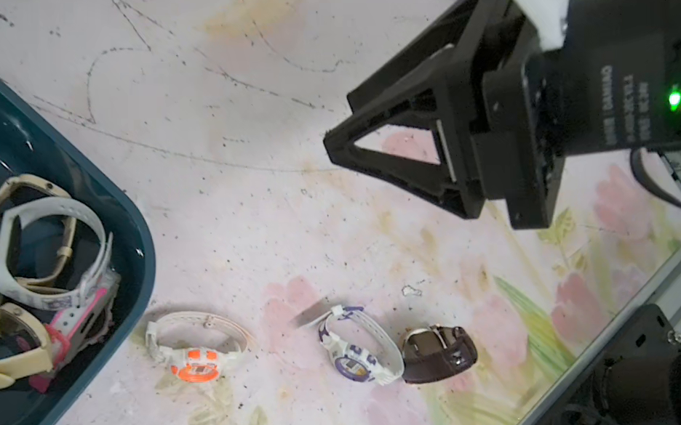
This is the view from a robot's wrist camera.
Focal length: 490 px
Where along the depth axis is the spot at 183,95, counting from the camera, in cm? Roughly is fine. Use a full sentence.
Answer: In this image, the depth of the spot at 183,95 is roughly 37 cm.
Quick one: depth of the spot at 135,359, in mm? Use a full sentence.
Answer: Relative to the camera, the spot at 135,359 sits at a depth of 292 mm.
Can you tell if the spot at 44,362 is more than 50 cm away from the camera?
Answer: Nope
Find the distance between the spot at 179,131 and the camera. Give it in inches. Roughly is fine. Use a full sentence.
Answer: The spot at 179,131 lies at roughly 14 in from the camera.
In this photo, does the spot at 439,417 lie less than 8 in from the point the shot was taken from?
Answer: Nope
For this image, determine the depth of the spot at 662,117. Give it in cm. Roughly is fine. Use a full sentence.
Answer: The distance between the lens and the spot at 662,117 is 19 cm.
